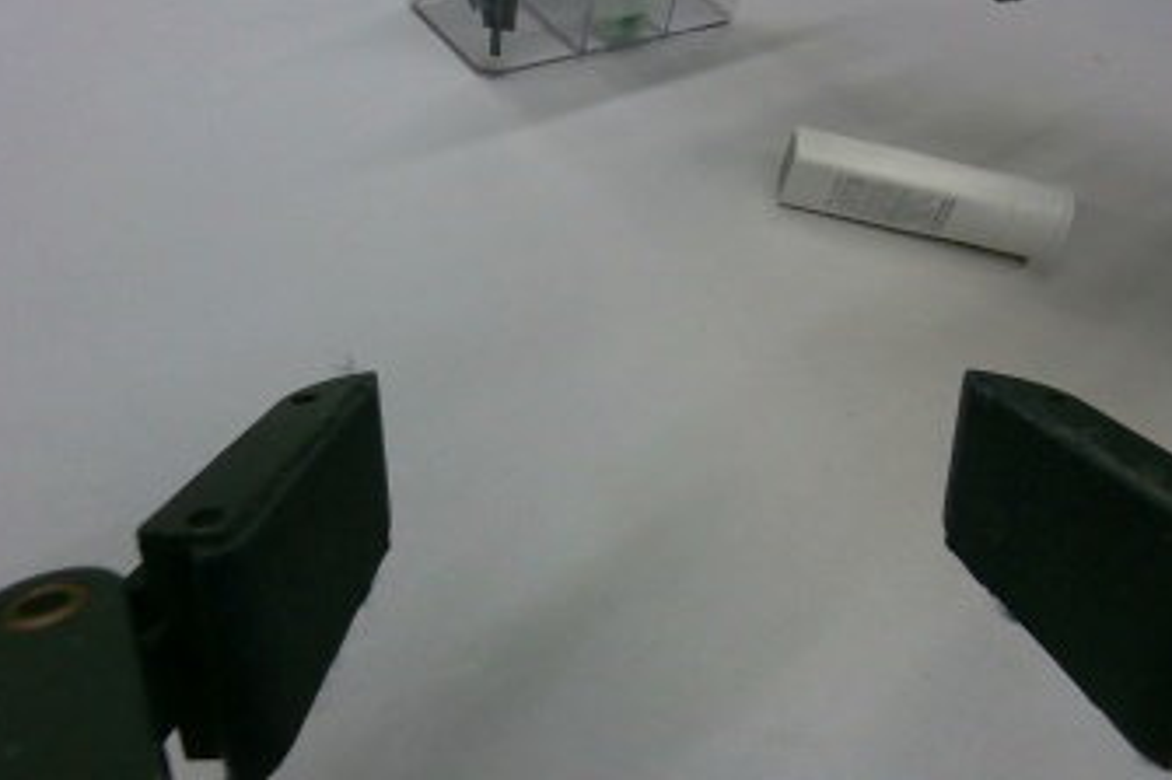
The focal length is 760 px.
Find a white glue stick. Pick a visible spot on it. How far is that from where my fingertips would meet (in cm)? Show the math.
Where the fingertips would meet: pixel (673, 411), depth ~ 11.4 cm
White glue stick: pixel (858, 180), depth ~ 23.7 cm
Forward = object depth - fingertip depth = 23.7 - 11.4 = 12.3 cm
Right of the fingertips ~ 6.9 cm
Down from the fingertips ~ -6.4 cm
Distance = sqrt(forward**2 + right**2 + down**2) = sqrt(12.3**2 + 6.9**2 + (-6.4)**2) = 15.5 cm
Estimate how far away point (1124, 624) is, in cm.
7.2
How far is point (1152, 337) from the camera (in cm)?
24.1
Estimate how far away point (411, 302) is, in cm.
19.5
